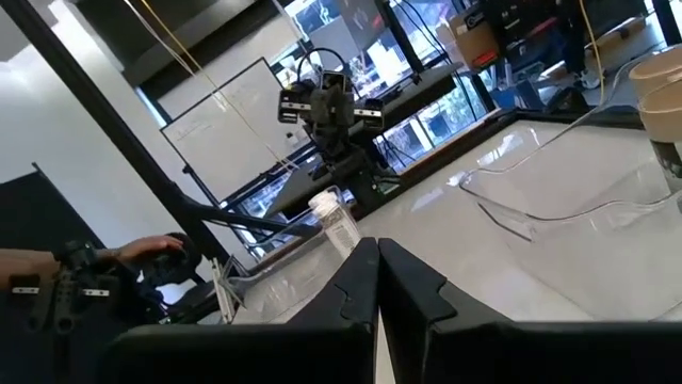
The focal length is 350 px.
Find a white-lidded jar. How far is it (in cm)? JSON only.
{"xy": [339, 225], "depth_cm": 58.2}
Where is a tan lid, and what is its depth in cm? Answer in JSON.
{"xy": [662, 102], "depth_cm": 24.8}
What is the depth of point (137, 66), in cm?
323.5
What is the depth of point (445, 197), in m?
0.614
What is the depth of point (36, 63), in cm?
286.2
